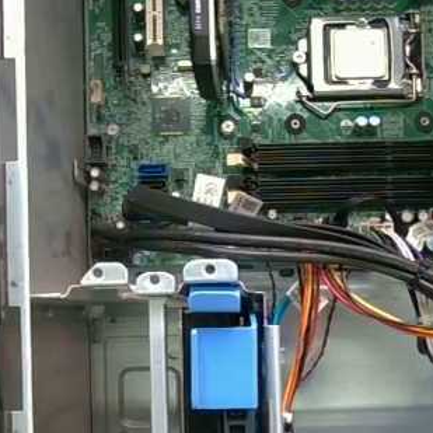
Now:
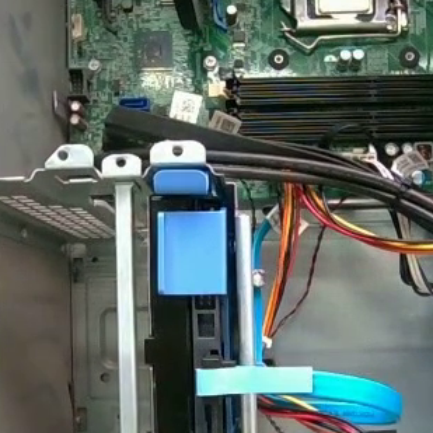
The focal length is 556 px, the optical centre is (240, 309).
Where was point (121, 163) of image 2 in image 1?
[155, 280]
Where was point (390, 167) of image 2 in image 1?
[406, 236]
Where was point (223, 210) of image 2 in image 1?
[254, 324]
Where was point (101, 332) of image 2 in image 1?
[120, 391]
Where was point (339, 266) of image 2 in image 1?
[355, 325]
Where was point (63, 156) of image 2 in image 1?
[99, 273]
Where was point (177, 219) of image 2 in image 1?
[209, 335]
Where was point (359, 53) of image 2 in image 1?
[375, 118]
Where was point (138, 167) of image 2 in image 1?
[171, 284]
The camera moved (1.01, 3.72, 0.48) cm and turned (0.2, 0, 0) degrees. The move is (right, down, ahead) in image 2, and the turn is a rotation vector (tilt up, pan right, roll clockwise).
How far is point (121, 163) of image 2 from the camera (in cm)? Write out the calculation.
Match in image 1: (155, 280)
Lens distortion: small
Corrected for the turn = (155, 280) rotated by (-0.2, 0, 0) degrees = (155, 282)
Parallax in y = 282 - 163 = 119 px
Pixels from centre = 282 - 309 = -27 px
Depth = (focal length × move down - pixels from centre × move ahead) / parallax = (556 × 3.72 - (-27) × 0.48) / 119 = (2068.32 - (-12.96)) / 119 = 2081.28 / 119 = 17.5 cm
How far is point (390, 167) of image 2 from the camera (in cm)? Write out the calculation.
Match in image 1: (406, 236)
Lens distortion: small
Corrected for the turn = (406, 236) rotated by (-0.2, 0, 0) degrees = (406, 238)
Parallax in y = 238 - 167 = 71 px
Pixels from centre = 238 - 309 = -71 px
Depth = (focal length × move down - pixels from centre × move ahead) / parallax = (556 × 3.72 - (-71) × 0.48) / 71 = (2068.32 - (-34.08)) / 71 = 2102.4 / 71 = 29.6 cm
